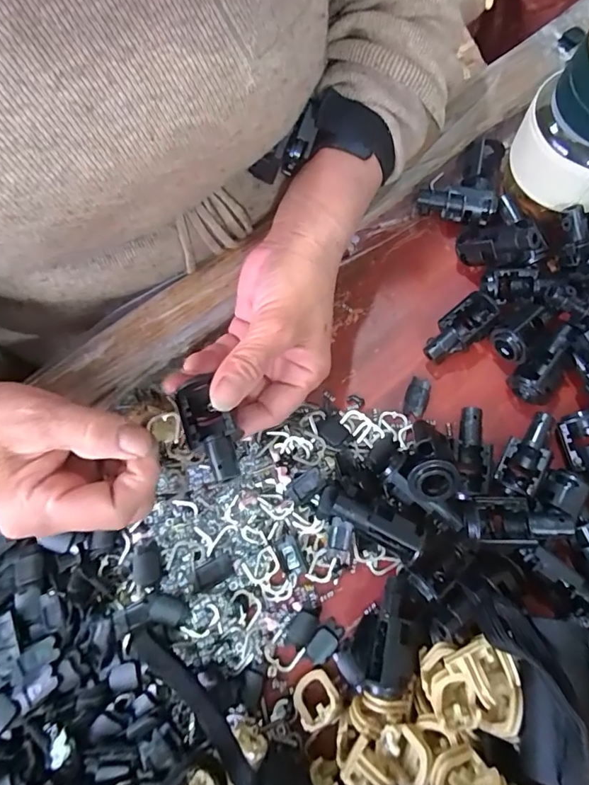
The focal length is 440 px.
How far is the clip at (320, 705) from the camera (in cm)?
23.4
